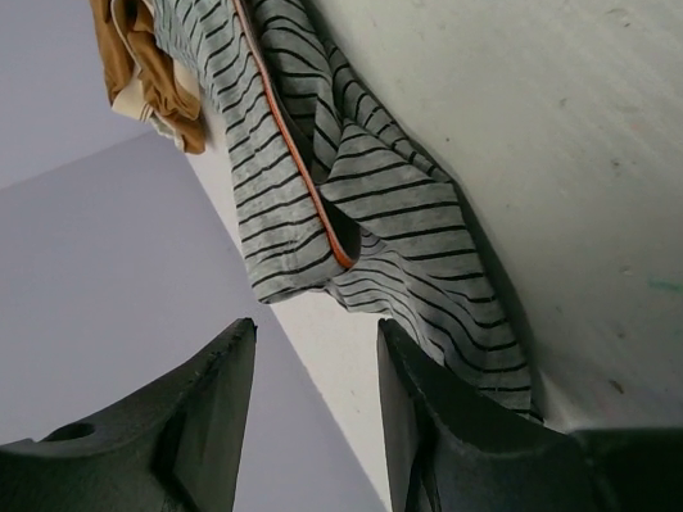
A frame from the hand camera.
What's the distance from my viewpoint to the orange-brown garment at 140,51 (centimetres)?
about 37.7 cm
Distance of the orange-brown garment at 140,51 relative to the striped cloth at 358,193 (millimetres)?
about 323 mm
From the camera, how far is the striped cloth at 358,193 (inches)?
about 5.2 in
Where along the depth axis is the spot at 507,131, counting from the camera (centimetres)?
about 9.9 cm
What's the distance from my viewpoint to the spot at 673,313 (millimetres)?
about 83 mm
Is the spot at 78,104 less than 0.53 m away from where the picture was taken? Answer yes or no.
no
